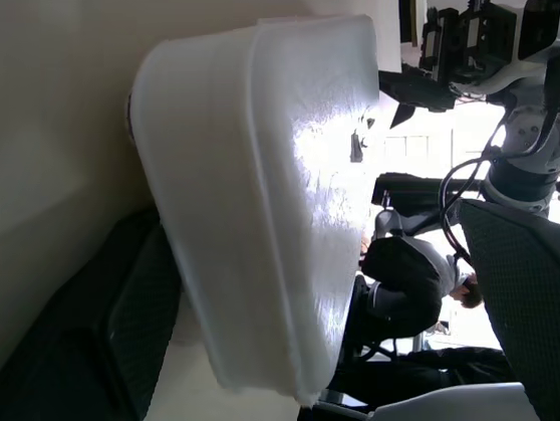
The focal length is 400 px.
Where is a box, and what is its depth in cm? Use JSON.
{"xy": [268, 191], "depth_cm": 6.4}
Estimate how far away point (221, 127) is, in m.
0.06
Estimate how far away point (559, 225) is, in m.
0.07
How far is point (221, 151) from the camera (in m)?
0.06
